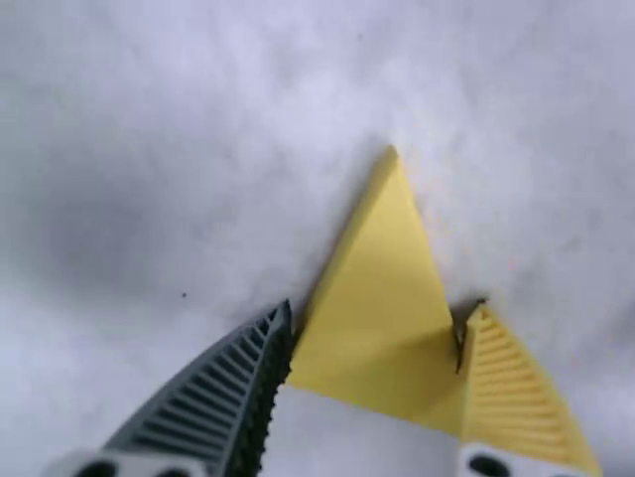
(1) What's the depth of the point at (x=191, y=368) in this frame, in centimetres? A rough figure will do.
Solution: 10
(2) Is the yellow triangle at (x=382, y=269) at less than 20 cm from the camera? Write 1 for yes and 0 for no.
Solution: 1
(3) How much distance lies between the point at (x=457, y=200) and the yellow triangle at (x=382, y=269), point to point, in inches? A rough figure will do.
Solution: 1
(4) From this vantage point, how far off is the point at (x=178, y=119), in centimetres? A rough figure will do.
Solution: 10
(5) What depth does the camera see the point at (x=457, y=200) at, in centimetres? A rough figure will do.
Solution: 10
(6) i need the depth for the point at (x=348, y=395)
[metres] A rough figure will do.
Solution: 0.12
